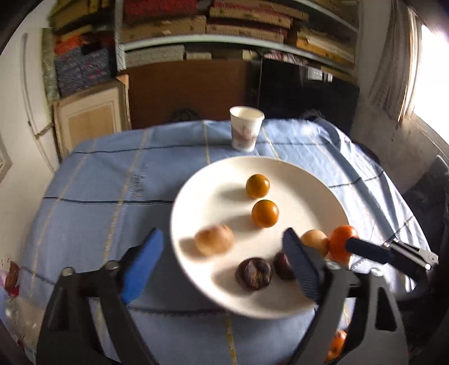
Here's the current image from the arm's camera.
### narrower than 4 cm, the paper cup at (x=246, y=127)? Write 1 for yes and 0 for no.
0

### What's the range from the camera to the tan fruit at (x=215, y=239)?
17.8 cm

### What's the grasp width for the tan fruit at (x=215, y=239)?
4.4 cm

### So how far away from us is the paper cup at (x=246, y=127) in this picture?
33.3 cm

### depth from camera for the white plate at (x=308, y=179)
27.9 cm

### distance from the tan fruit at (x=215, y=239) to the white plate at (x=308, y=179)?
20.1 cm

